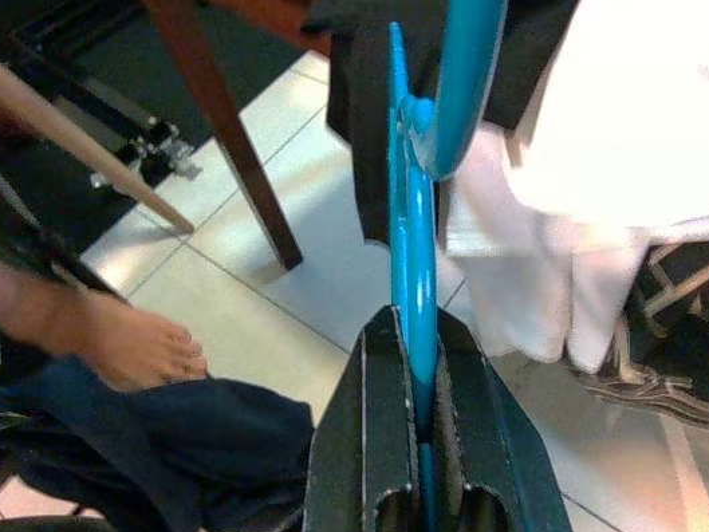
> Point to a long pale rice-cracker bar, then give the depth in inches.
can't see any long pale rice-cracker bar
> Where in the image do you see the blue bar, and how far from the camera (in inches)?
413,244, 3.6 inches
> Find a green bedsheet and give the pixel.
not found
